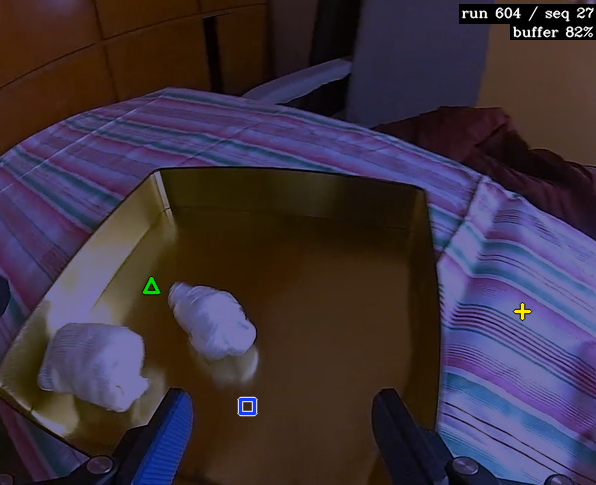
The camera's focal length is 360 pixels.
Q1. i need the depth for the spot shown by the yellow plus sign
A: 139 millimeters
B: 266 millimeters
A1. B: 266 millimeters

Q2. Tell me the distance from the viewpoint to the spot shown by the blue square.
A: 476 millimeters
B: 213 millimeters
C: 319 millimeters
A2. B: 213 millimeters

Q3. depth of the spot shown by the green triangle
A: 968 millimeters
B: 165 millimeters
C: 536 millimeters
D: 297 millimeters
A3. D: 297 millimeters

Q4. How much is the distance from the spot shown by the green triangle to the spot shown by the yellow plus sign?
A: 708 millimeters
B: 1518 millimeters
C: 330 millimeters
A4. C: 330 millimeters

